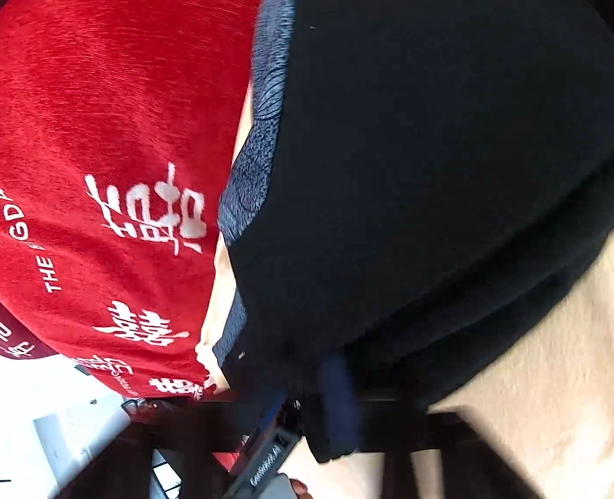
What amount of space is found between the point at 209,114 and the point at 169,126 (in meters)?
0.032

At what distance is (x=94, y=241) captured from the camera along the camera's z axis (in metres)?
0.254

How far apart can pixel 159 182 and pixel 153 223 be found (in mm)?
63

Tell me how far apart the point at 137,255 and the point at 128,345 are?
0.351m

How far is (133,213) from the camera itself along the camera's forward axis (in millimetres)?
231

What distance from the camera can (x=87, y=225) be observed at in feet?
0.751

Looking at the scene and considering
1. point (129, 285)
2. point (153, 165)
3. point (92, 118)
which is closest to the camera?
point (92, 118)

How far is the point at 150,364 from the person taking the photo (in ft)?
1.981

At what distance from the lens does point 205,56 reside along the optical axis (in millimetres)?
139

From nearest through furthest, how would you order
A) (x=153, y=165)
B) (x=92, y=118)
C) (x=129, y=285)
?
(x=92, y=118) → (x=153, y=165) → (x=129, y=285)

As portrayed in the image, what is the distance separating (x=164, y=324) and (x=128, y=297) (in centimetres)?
11.3

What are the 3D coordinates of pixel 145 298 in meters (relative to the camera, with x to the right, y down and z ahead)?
(-0.258, 0.074, 0.370)

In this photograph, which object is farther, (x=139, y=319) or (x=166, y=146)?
(x=139, y=319)

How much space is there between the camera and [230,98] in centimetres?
17.5

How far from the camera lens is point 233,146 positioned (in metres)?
0.209

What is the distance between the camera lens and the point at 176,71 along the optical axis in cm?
13.9

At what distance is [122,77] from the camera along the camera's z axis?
0.125 metres

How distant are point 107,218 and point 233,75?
0.194 meters

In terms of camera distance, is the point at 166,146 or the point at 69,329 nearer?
the point at 166,146

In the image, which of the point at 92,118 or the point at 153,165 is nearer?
the point at 92,118

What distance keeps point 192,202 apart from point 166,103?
0.106 metres

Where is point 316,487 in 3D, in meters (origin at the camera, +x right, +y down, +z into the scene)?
(0.020, 0.389, 0.314)

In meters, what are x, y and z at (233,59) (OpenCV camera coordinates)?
(-0.050, -0.136, 0.150)
